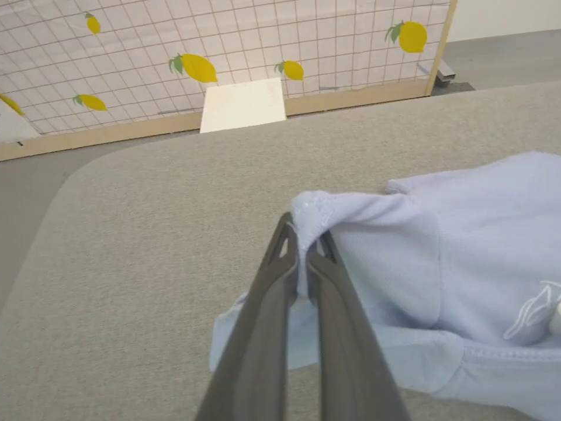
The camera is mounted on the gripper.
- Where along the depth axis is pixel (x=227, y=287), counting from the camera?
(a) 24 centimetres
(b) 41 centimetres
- a
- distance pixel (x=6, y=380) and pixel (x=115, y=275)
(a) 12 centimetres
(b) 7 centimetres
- a
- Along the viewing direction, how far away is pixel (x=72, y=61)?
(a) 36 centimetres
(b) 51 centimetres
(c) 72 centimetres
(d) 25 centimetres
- c
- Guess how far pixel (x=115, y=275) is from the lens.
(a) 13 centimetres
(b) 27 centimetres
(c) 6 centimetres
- b
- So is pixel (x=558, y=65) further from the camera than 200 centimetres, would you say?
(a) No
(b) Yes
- a
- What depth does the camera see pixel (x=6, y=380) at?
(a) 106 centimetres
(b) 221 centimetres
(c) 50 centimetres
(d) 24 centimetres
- d
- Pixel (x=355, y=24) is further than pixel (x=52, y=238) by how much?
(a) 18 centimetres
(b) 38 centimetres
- b
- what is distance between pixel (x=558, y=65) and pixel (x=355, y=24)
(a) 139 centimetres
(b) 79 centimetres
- b
